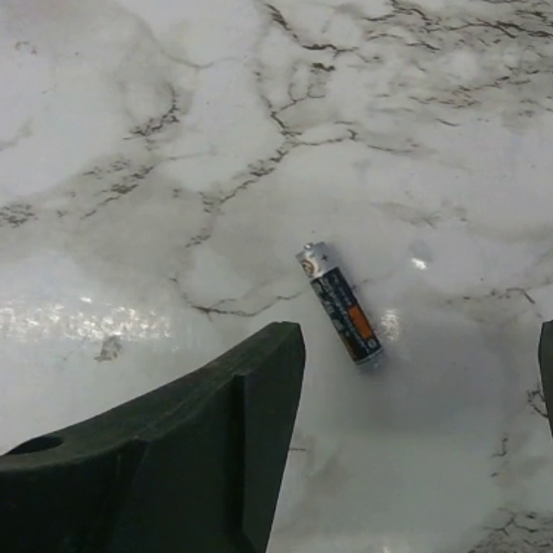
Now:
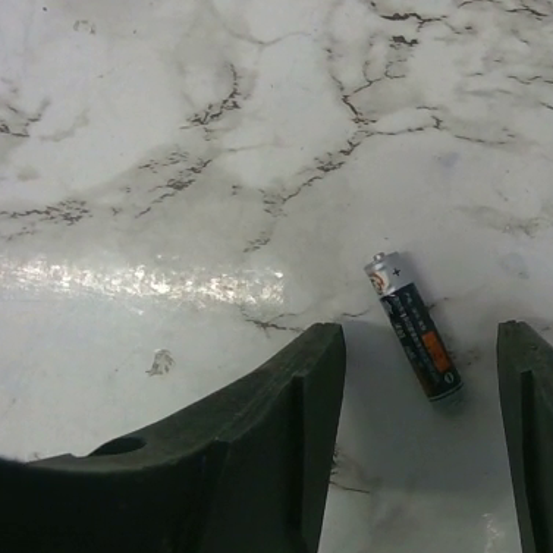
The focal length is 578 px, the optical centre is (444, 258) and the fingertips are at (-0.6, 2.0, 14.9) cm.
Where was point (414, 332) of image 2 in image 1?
[342, 306]
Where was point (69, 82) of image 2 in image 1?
[11, 97]
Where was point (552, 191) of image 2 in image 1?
[449, 190]
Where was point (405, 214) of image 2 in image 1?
[329, 211]
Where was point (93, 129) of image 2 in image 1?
[36, 140]
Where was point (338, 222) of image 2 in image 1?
[270, 218]
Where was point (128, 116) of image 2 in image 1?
[71, 128]
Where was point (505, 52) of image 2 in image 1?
[407, 77]
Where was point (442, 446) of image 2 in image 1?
[367, 403]
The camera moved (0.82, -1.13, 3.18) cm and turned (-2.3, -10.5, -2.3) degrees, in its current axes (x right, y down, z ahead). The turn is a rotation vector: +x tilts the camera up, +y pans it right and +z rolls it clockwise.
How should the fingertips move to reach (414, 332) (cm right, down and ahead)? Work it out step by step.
Same point in image 1: (342, 306)
Lens distortion: small
Without the rotation = (342, 306) rotated by (2.3, 10.5, 2.3) degrees = (448, 280)
Shift in y = 280 - 332 = -52 px
Pixels from centre = 280 - 258 = 22 px
Depth = (focal length × move down - pixels from centre × move ahead) / shift = (578 × (-1.13) - 22 × 3.18) / (-52) = (-653.14 - 69.96) / (-52) = -723.1 / (-52) = 13.9 cm
Right of the camera = (x - centre x) × depth / focal length = (414 - 444) × 13.9 / 578 = -0.7 cm
Down from the camera = (y - centre y) × depth / focal length = (332 - 258) × 13.9 / 578 = 1.8 cm
Offset = (right, down, depth) - fingertips = (-0.7, 1.8, 13.9) - (-0.6, 2.0, 14.9) = (-0.1, -0.2, -1.0) cm
Would the fingertips close on that exact spot? yes
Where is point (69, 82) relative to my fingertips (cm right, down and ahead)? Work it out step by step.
Same point in image 1: (11, 97)
Lens distortion: small
Without the rotation = (11, 97) rotated by (2.3, 10.5, 2.3) degrees = (160, 77)
Shift in x = 160 - 69 = 91 px
Pixels from centre = 160 - 444 = -284 px
Depth = (focal length × move right - pixels from centre × move ahead) / shift = (578 × 0.82 - (-284) × 3.18) / 91 = (473.96 - (-903.12)) / 91 = 1377.08 / 91 = 15.1 cm
Right of the camera ≈ -9.9 cm
Down from the camera ≈ -4.7 cm
Offset = (right, down, depth) - fingertips = (-9.9, -4.7, 15.1) - (-0.6, 2.0, 14.9) = (-9.3, -6.7, 0.2) cm
Would the fingertips close on that exact spot? no
